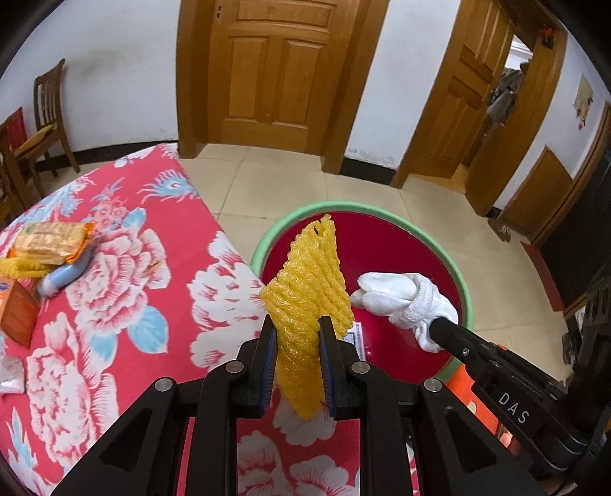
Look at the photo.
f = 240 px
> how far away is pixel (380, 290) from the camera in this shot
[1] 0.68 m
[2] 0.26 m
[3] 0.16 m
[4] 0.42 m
3
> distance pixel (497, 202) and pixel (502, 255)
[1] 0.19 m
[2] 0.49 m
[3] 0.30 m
2
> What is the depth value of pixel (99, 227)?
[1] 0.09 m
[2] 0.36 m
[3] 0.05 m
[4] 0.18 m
4
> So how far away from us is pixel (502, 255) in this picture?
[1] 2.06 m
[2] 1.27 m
2
